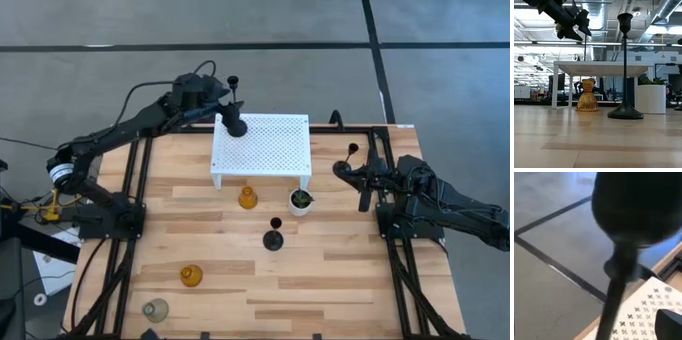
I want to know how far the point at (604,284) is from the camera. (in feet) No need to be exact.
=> approx. 6 feet
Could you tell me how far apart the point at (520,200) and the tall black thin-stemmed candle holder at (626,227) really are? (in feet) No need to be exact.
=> approx. 9 feet
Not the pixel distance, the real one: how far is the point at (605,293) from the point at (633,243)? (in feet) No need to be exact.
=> approx. 6 feet
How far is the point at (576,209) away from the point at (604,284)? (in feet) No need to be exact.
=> approx. 4 feet
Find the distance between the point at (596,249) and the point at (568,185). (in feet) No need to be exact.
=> approx. 4 feet
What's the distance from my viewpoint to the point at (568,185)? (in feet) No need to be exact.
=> approx. 10 feet
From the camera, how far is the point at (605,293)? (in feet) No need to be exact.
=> approx. 6 feet
